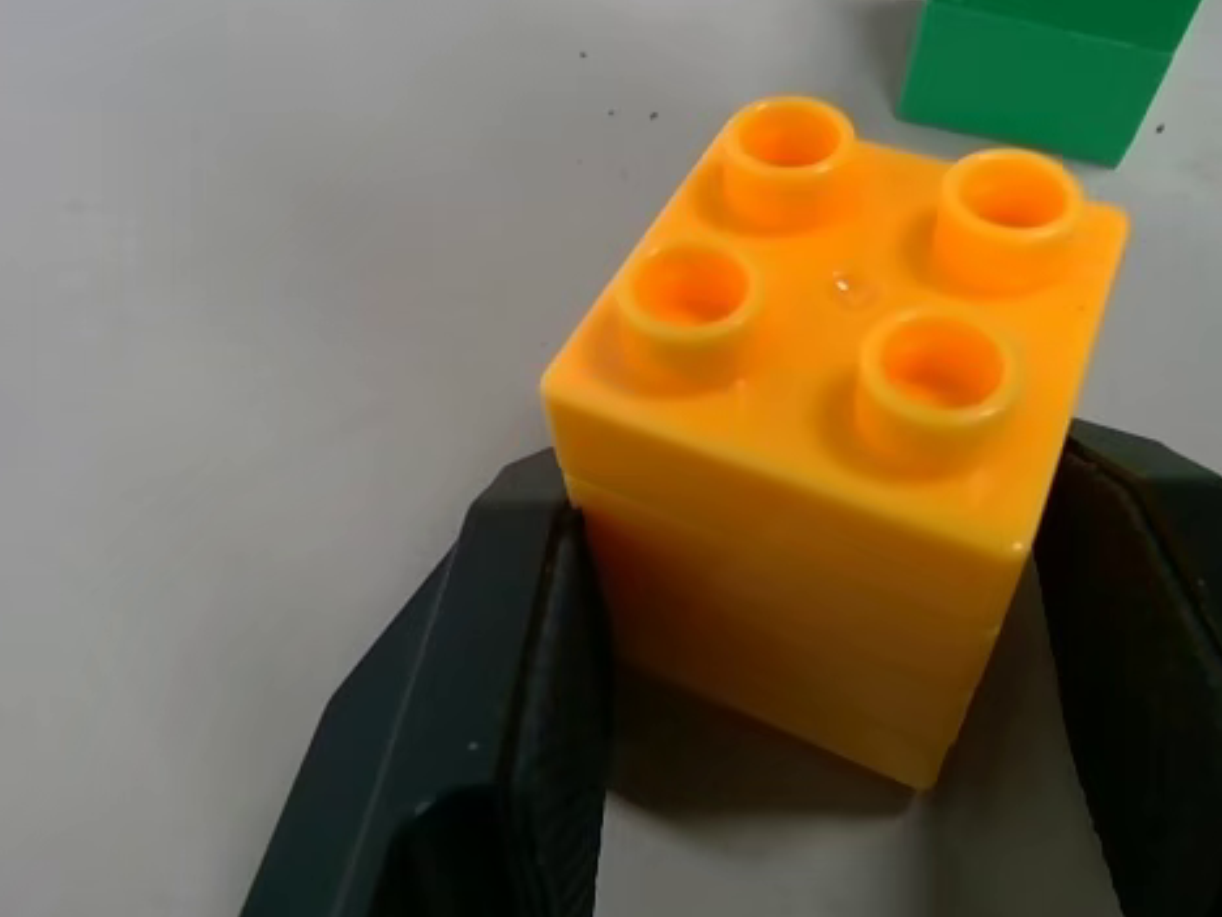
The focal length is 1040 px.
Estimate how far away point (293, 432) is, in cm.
10.6
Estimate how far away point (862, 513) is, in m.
0.066
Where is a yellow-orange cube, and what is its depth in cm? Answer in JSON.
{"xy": [834, 434], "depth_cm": 6.9}
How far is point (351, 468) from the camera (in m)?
0.103
